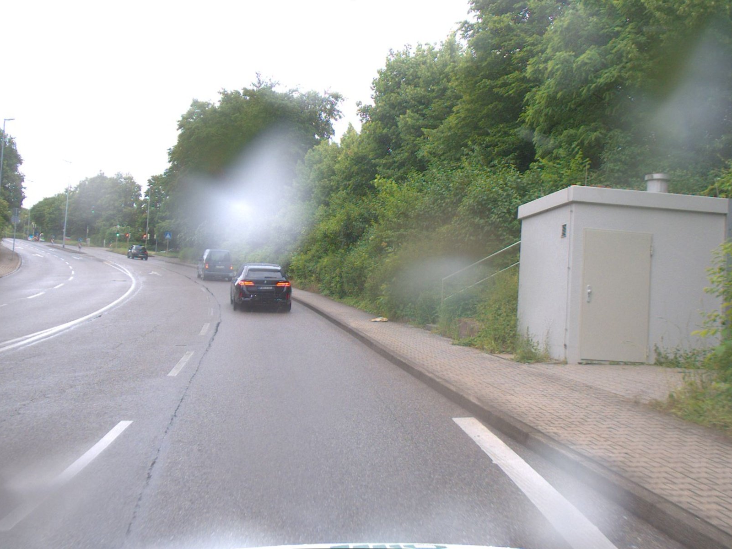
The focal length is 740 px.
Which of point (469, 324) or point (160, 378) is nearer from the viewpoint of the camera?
point (160, 378)

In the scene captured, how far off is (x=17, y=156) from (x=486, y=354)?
56.7 meters

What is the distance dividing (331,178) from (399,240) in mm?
27946

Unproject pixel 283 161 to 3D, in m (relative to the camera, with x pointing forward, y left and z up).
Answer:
(69.15, 7.72, 10.13)

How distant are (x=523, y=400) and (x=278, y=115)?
6321 cm

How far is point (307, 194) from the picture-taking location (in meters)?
59.4

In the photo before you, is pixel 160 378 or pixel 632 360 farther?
pixel 632 360

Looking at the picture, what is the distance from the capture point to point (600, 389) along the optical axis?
353 inches

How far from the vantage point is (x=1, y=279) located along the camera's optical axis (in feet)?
120

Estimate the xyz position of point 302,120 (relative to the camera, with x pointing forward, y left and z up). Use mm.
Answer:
(70917, 6159, 14166)

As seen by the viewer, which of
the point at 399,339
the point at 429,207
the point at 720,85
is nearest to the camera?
the point at 399,339

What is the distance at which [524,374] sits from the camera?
405 inches

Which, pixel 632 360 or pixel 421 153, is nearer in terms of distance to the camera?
pixel 632 360

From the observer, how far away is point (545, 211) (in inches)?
528

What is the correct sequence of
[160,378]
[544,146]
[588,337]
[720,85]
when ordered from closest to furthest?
[160,378] → [588,337] → [720,85] → [544,146]

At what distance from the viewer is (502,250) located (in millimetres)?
17831

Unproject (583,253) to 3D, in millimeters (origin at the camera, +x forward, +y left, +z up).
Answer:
(12012, -3506, 331)

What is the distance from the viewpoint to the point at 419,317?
65.7 ft

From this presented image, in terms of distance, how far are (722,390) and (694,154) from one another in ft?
41.1

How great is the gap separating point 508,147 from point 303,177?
113ft

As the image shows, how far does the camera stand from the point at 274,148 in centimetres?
6991

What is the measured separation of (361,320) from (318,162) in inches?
1651

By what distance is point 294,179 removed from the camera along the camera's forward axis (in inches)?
2364
